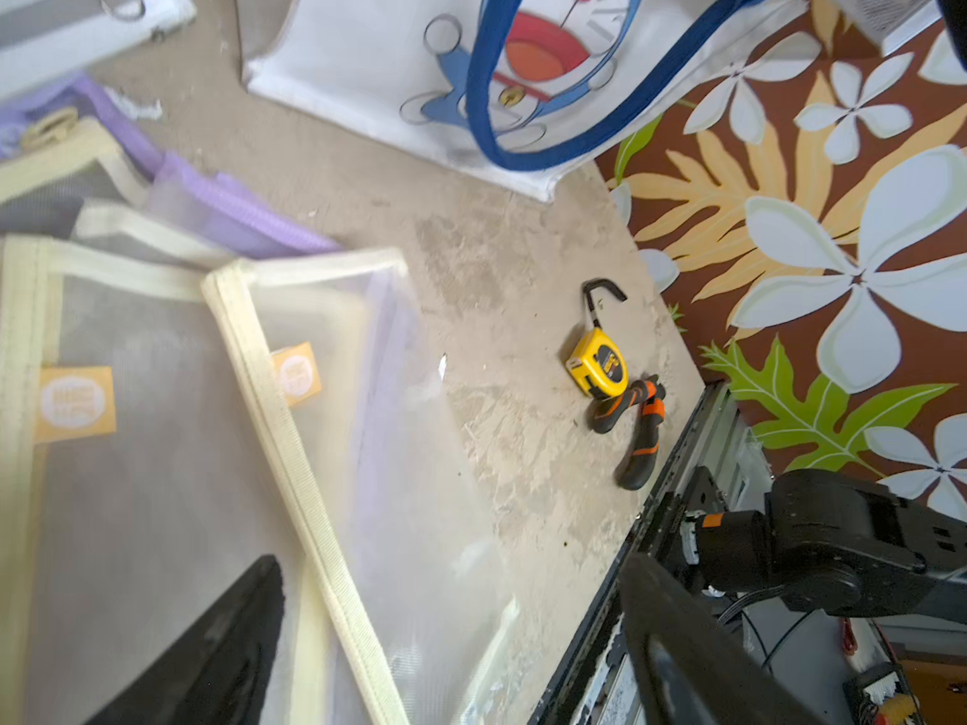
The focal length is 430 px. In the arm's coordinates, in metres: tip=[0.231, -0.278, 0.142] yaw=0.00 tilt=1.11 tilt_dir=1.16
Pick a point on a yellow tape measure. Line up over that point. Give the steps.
Yellow tape measure: at (595, 364)
Going straight down, the gripper lands at: (267, 585)
Gap right in the image ~ 0.237 m
Gap up in the image ~ 0.160 m
Image right, in the arm's axes = (cos(yaw), sin(yaw)) = (cos(0.00), sin(0.00)) = (1.000, 0.000)
Image up, in the arm's axes = (-sin(yaw), cos(yaw)) = (0.000, 1.000)
Move = gap right * image right + gap up * image up = 0.237 * (1.000, 0.000) + 0.160 * (0.000, 1.000) = (0.237, 0.160) m
Goal = tip + move = (0.231, -0.278) + (0.237, 0.160) = (0.468, -0.118) m
Length of the move = sqrt(0.237**2 + 0.160**2) = 0.286 m
Lined up before moving (within 0.02 m)? 0.286 >= 0.02, so no
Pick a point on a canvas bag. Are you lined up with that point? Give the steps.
Canvas bag: at (376, 52)
Going straight down, the gripper lands at: (267, 585)
Gap right in the image ~ -0.010 m, ignoring height (the point only appears right of the landing spot because of the viewpoint)
Gap up in the image ~ 0.274 m
Image right, in the arm's axes = (cos(yaw), sin(yaw)) = (cos(0.00), sin(0.00)) = (1.000, 0.000)
Image up, in the arm's axes = (-sin(yaw), cos(yaw)) = (0.000, 1.000)
Move = gap right * image right + gap up * image up = -0.010 * (1.000, 0.000) + 0.274 * (0.000, 1.000) = (-0.010, 0.274) m
Goal = tip + move = (0.231, -0.278) + (-0.010, 0.274) = (0.221, -0.004) m
Length of the move = sqrt((-0.010)**2 + 0.274**2) = 0.274 m
Lined up (within 0.02 m)? 0.274 >= 0.02, so no
